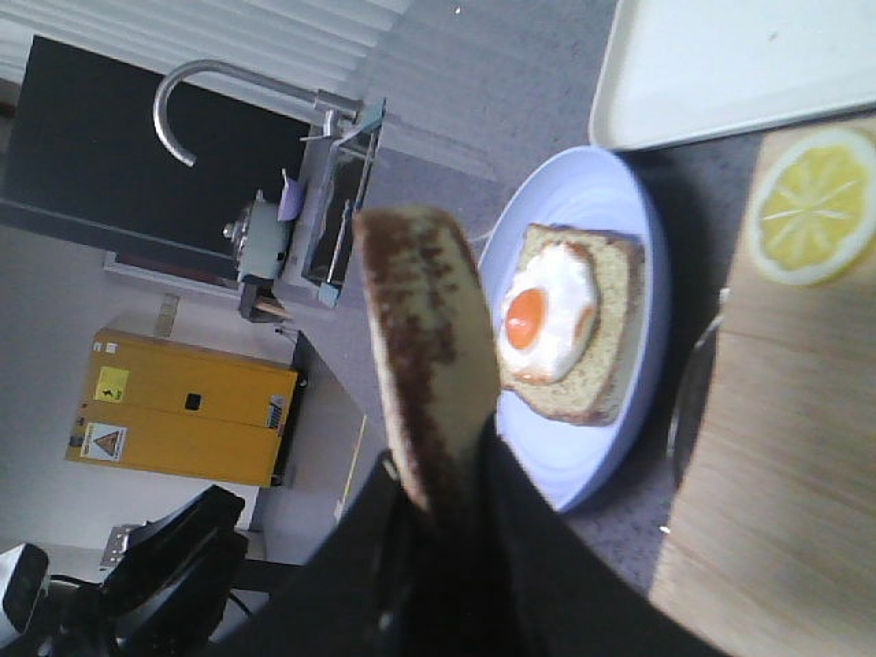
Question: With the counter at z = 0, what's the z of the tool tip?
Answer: about 170 millimetres

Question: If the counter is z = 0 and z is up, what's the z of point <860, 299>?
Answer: about 17 millimetres

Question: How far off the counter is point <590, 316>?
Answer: about 32 millimetres

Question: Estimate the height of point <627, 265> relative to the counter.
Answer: about 26 millimetres

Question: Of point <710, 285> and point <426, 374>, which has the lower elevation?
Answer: point <710, 285>

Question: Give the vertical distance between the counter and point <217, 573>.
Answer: about 166 millimetres

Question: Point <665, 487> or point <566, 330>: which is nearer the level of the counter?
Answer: point <665, 487>

